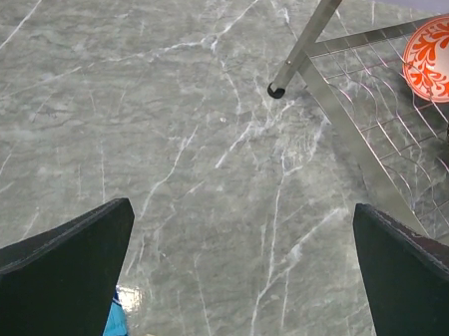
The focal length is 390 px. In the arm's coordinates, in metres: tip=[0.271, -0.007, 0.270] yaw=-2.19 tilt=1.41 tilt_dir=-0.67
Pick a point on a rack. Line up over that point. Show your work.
Rack: pixel (378, 142)
Spot straight below the gripper: (168, 313)
Error right in the image ≈ 0.259 m
Error up in the image ≈ 0.239 m
Image right, in the arm's axes = (cos(yaw), sin(yaw)) = (cos(-2.19), sin(-2.19)) = (-0.580, -0.814)
Image up, in the arm's axes = (-sin(yaw), cos(yaw)) = (0.814, -0.580)
Move = error right · image right + error up · image up = 0.259 · (-0.580, -0.814) + 0.239 · (0.814, -0.580) = (0.044, -0.349) m
New position = tip + move = (0.271, -0.007) + (0.044, -0.349) = (0.315, -0.356) m
Length of the move = √(0.044² + (-0.349)²) = 0.352 m
Lined up already (within 0.02 m)? 0.352 ≥ 0.02, so no
